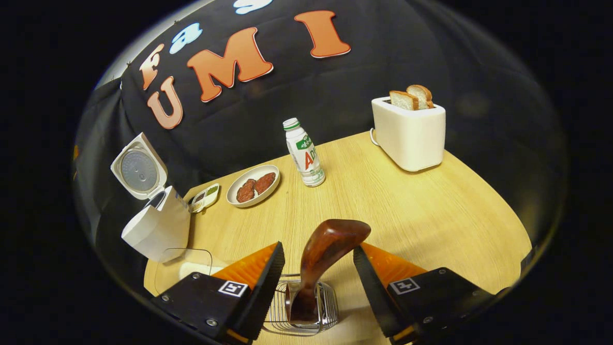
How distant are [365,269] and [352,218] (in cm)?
20.2

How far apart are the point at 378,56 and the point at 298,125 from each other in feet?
1.670

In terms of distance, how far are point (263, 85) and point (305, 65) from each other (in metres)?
0.186

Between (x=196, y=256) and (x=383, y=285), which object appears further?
(x=196, y=256)

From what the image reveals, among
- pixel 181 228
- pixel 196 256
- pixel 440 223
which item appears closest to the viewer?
pixel 440 223

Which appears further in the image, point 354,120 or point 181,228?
point 354,120

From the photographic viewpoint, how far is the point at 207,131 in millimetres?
667

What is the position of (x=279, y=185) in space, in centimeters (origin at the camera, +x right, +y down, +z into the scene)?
(-8.3, 4.4, 49.4)

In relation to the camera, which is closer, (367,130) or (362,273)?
(362,273)

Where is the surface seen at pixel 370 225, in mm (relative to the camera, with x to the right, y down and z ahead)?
(112, 106, 262)

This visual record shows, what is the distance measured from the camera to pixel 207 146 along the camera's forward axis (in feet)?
2.346

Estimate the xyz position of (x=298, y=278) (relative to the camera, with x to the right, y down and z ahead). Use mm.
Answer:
(-16, 191, 213)

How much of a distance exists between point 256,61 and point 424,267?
2.671 feet

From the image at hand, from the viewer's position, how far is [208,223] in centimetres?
44.5

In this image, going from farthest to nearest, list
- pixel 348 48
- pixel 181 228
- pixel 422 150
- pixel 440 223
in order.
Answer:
1. pixel 348 48
2. pixel 181 228
3. pixel 422 150
4. pixel 440 223

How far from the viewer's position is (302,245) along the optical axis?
27.5 cm

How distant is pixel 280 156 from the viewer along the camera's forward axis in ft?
2.461

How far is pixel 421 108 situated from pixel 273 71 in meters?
0.538

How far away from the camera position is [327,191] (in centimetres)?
39.3

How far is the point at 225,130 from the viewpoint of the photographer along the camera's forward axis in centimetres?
67.2

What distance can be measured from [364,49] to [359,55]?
1.50 inches

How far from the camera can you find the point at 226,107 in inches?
23.80

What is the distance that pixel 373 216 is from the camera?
0.276 metres
